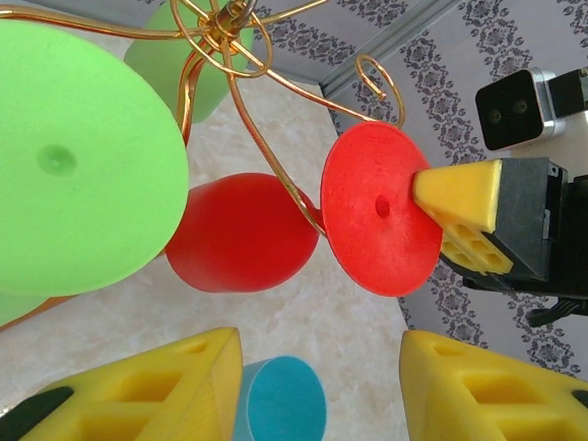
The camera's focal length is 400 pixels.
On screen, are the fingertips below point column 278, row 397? No
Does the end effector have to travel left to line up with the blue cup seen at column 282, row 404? Yes
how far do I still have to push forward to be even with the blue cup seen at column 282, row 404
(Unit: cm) 16.9 cm
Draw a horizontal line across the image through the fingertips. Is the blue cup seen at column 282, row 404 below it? Yes
